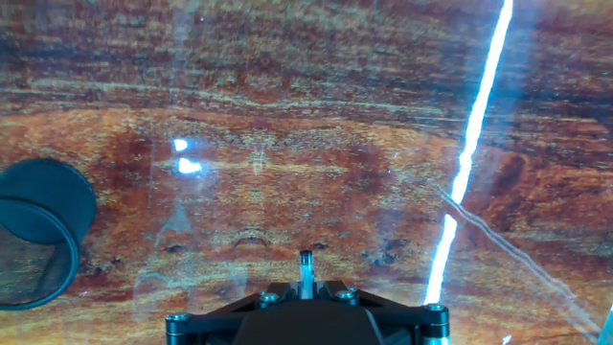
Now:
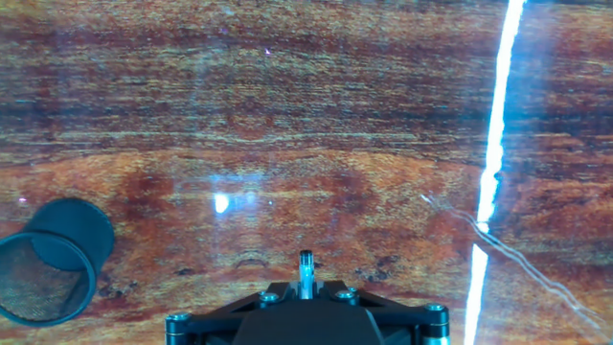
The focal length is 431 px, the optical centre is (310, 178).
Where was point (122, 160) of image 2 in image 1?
[110, 117]
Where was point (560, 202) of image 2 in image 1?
[576, 191]
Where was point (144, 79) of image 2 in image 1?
[142, 20]
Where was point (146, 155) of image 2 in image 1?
[139, 113]
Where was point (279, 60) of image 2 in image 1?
[303, 12]
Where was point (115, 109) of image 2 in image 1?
[105, 55]
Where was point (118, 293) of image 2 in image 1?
[97, 270]
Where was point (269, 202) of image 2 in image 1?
[277, 176]
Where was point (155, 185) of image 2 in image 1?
[148, 149]
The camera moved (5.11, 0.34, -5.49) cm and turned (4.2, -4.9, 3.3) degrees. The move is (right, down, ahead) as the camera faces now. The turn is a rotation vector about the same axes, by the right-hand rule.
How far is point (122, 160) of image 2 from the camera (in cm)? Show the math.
In image 1: (110, 117)
Lens distortion: small
With the camera's turn undone = (110, 117) rotated by (-4.2, 4.9, -3.3) degrees = (152, 161)
Shift in x = 152 − 122 = 30 px
Pixels from centre = 152 − 310 = -158 px
Depth = (focal length × move right − pixels from centre × move ahead) ÷ shift = (431 × 5.11 − (-158) × (-5.49)) ÷ 30 = (2202.41 − 867.42) ÷ 30 = 1334.99 ÷ 30 = 44.5 cm
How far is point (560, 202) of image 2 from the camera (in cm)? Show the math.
In image 1: (576, 191)
Lens distortion: small
With the camera's turn undone = (576, 191) rotated by (-4.2, 4.9, -3.3) degrees = (632, 207)
Shift in x = 632 − 560 = 72 px
Pixels from centre = 632 − 310 = 322 px
Depth = (focal length × move right − pixels from centre × move ahead) ÷ shift = (431 × 5.11 − 322 × (-5.49)) ÷ 72 = (2202.41 − (-1767.78)) ÷ 72 = 3970.19 ÷ 72 = 55.1 cm
